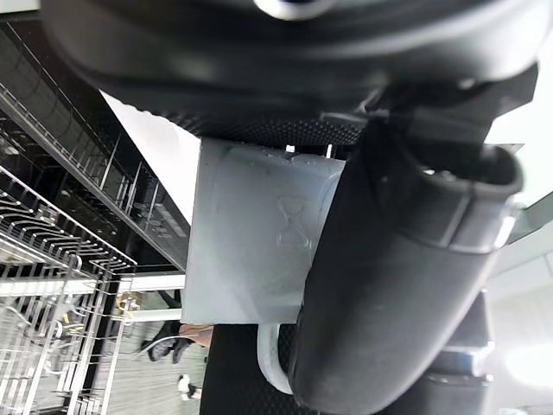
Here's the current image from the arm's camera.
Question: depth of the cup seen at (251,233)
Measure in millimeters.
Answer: 79

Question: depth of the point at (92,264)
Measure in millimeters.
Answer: 586

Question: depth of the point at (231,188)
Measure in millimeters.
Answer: 76

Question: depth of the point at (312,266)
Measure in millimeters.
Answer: 72

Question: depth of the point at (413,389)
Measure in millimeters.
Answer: 63

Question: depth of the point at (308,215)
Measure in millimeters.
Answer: 77

